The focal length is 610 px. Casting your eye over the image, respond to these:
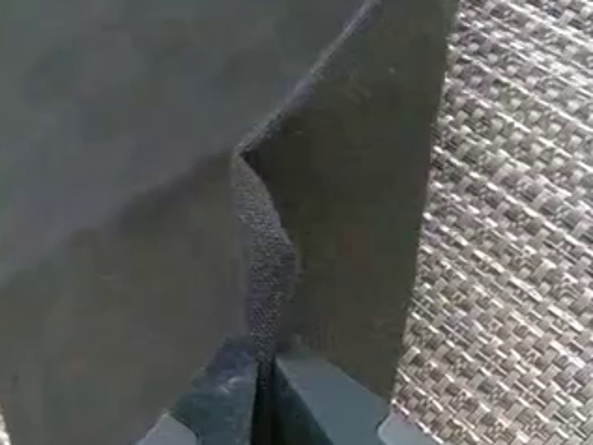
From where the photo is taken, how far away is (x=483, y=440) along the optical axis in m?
0.15

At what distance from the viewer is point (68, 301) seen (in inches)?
7.92

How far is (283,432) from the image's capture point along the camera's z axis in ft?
0.28

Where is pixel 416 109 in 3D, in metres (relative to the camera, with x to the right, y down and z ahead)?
(0.029, -0.027, 0.157)

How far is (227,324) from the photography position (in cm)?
17.7

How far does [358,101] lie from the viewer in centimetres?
15.1

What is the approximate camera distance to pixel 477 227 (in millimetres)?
155

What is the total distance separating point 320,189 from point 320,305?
0.03m

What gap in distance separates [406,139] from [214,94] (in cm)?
5.9

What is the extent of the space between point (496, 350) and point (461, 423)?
0.02 m

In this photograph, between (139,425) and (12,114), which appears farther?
(12,114)

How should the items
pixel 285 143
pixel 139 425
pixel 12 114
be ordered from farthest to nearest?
pixel 12 114
pixel 139 425
pixel 285 143

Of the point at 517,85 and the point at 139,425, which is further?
the point at 139,425

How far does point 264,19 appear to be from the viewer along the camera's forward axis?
0.579 feet

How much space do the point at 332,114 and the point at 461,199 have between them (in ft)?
0.13

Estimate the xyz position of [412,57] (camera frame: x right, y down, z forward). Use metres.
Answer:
(0.027, -0.040, 0.156)

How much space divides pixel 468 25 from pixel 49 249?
0.15 meters

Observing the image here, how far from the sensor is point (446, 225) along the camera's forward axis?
0.16m

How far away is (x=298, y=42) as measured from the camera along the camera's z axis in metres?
0.17

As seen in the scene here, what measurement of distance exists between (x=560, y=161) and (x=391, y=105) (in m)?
0.04

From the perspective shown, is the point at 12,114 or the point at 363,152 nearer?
the point at 363,152

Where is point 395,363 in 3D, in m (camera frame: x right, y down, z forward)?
(0.025, 0.037, 0.161)

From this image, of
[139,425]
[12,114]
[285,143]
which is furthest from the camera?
[12,114]
